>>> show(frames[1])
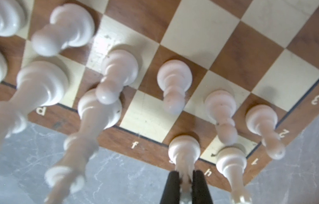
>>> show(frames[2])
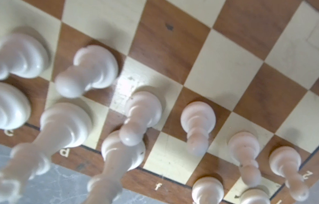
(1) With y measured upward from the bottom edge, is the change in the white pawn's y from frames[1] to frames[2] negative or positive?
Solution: Negative
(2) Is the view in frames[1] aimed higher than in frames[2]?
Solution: No
